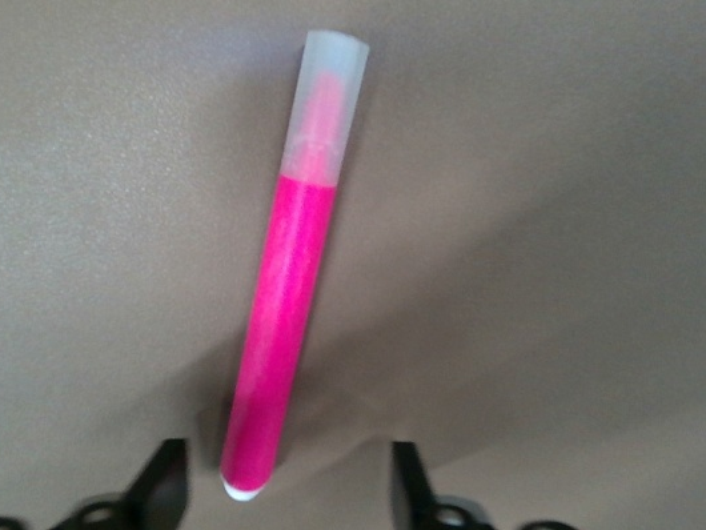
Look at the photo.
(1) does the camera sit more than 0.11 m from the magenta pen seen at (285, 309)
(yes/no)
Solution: Yes
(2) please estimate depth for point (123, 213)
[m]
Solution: 0.140 m
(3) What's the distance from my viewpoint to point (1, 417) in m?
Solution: 0.153 m
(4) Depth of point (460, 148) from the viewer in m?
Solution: 0.141 m
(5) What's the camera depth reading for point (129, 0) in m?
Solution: 0.128 m
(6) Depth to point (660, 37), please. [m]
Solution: 0.137 m
